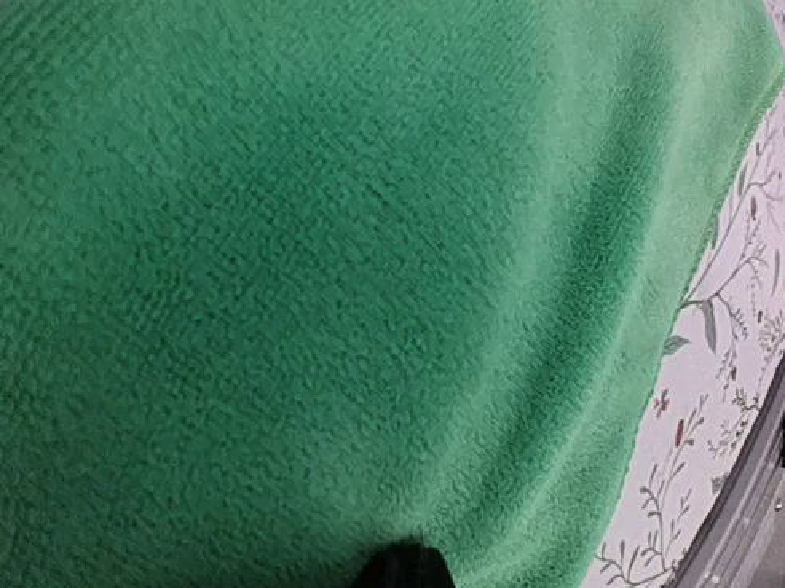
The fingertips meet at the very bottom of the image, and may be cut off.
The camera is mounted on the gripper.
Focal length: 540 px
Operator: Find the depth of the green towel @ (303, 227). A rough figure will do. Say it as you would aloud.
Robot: Three inches.
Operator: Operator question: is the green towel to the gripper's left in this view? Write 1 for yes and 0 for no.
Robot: 1
